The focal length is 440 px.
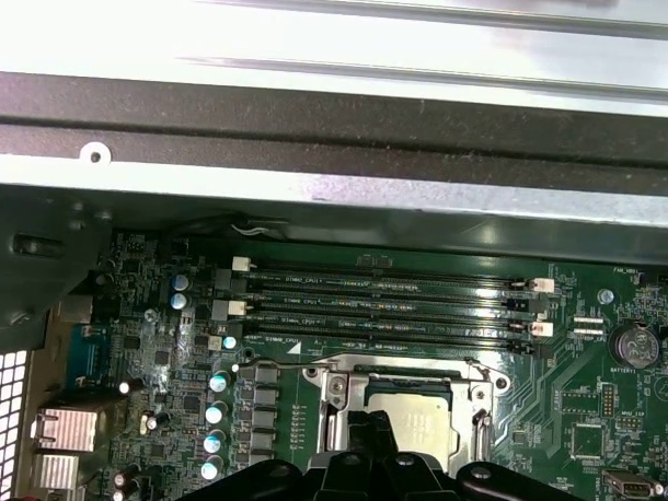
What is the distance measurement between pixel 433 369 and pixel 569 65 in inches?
7.63

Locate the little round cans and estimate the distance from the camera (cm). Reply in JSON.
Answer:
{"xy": [218, 382], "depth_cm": 20.5}

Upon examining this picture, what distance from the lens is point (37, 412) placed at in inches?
7.20

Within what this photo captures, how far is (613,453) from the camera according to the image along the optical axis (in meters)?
0.21

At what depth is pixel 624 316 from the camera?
0.714 ft

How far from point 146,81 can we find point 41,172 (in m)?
0.02

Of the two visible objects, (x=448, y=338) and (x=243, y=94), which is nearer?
(x=243, y=94)

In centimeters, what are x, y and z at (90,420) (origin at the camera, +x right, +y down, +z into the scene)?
(-10.4, 7.3, 18.3)

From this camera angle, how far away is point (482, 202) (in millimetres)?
71

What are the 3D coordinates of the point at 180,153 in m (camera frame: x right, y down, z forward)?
(-0.025, -0.016, 0.071)

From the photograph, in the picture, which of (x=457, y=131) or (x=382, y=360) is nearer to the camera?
(x=457, y=131)

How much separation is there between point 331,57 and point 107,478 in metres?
0.25

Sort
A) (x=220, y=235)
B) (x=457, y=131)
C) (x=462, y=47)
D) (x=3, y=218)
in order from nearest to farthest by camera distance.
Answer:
(x=457, y=131) → (x=3, y=218) → (x=220, y=235) → (x=462, y=47)

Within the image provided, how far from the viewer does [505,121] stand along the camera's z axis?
0.07 meters

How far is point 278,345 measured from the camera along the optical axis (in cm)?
21.5

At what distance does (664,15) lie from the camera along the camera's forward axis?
254mm

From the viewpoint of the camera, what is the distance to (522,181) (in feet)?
0.23

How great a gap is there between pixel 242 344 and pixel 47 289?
9.0 centimetres
